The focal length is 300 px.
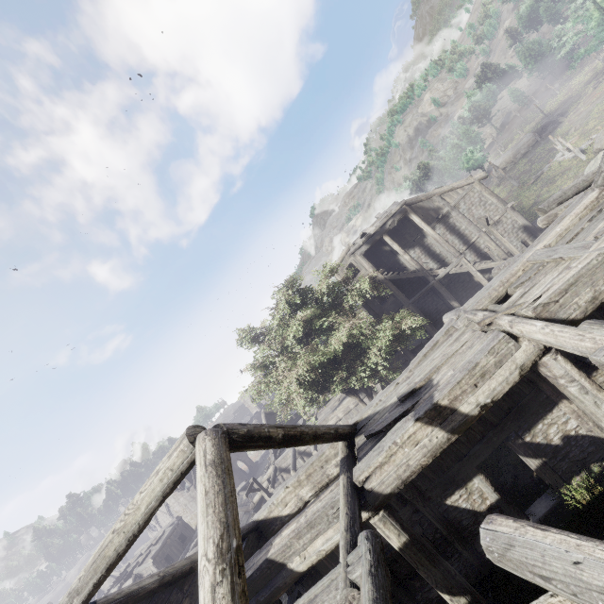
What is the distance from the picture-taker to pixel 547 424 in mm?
8367

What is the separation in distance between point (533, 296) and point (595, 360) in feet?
8.56

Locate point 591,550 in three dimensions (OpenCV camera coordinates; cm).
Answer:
(212, 182, 221)

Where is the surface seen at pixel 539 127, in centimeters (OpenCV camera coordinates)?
(3824, -2805, 4866)

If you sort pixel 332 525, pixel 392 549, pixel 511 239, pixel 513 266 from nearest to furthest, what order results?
pixel 332 525 → pixel 513 266 → pixel 392 549 → pixel 511 239

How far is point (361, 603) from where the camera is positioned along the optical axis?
12.9ft

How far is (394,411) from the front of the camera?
721 cm

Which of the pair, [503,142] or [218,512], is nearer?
[218,512]

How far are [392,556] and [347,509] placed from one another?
519 centimetres

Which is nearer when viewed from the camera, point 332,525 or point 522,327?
point 522,327

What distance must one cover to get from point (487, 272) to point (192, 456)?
2386cm

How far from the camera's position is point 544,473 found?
8461 mm

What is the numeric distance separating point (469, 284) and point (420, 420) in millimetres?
19573

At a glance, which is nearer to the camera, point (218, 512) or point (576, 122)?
point (218, 512)

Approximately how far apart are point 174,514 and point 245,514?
28554 millimetres

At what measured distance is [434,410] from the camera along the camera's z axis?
20.0 ft

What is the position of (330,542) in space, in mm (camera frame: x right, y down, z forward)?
(620, 5170, 6500)

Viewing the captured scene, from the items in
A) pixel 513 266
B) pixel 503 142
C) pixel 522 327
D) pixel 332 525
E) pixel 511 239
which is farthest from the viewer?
pixel 503 142

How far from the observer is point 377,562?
4340 millimetres

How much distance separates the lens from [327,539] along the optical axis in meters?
6.53

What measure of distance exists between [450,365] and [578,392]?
2219 millimetres

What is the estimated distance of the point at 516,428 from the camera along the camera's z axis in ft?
27.9

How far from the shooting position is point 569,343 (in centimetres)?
444
